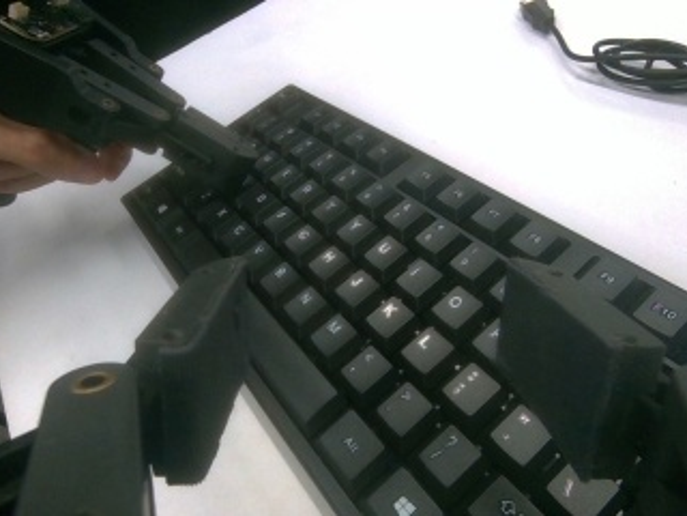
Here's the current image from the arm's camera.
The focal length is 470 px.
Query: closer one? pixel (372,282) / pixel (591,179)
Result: pixel (372,282)
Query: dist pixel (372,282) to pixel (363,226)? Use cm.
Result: 3.0
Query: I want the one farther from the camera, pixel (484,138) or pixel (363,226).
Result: pixel (484,138)
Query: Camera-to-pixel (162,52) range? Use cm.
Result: 48.3
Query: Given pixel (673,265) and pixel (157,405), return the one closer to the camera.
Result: pixel (157,405)
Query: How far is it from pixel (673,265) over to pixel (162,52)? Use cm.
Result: 49.0
